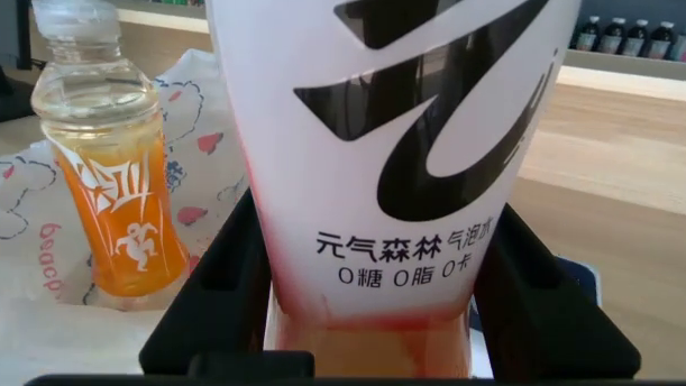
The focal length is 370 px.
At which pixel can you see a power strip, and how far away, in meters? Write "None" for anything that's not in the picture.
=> None
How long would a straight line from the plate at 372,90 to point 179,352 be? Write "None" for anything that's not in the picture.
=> None
Camera distance of the bottle at 389,137? Write "None" for anything that's not in the picture.
=> 0.056 m
